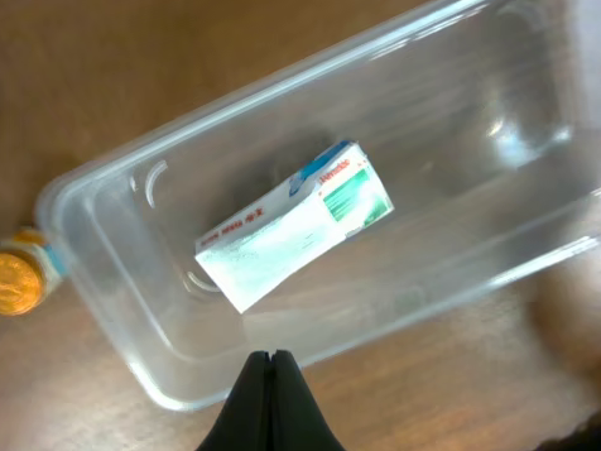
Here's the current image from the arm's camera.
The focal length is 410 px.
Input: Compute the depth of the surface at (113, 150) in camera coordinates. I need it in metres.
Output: Depth: 0.258 m.
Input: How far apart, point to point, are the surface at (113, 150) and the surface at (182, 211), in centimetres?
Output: Around 5.9 cm.
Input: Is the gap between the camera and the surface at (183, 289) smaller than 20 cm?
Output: no
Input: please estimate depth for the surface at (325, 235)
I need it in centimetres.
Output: Roughly 25.7 cm.
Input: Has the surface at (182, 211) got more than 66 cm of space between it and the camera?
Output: no
